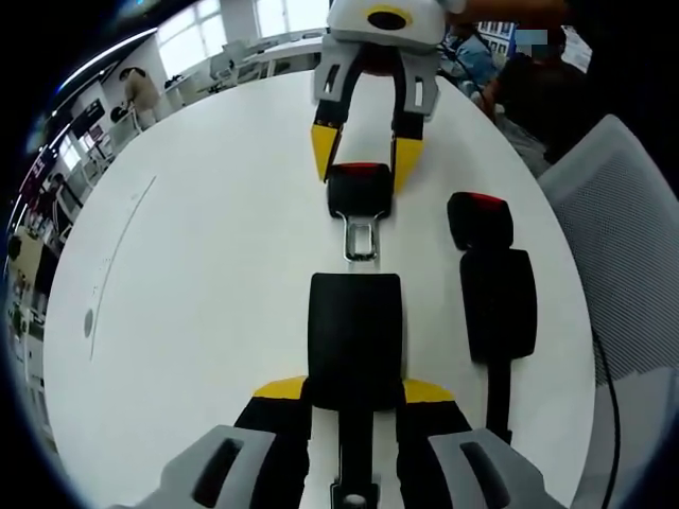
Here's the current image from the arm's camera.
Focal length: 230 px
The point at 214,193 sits 0.20 m from the camera.
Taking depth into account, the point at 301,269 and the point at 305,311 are 0.03 m apart.
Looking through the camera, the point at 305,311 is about 0.15 m away.
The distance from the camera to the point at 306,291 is 0.15 m.
